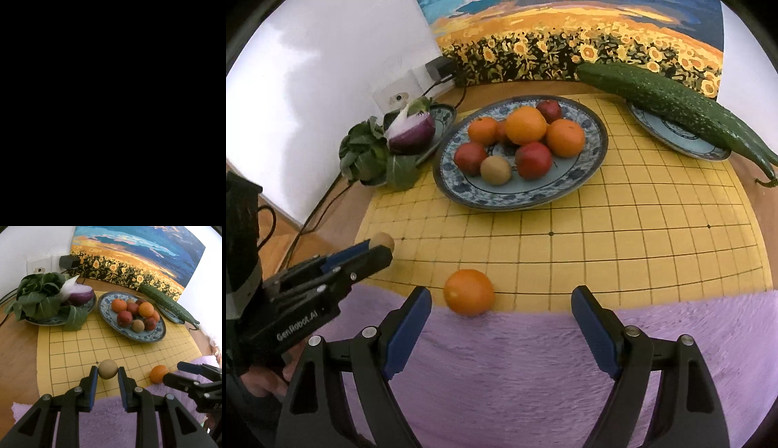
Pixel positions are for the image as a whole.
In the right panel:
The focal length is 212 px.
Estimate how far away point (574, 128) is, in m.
0.156
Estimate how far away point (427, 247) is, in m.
0.183
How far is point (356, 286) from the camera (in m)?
0.178
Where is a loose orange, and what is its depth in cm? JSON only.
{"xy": [469, 292], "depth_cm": 12.0}
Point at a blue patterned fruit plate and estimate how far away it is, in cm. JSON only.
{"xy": [595, 138], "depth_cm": 17.3}
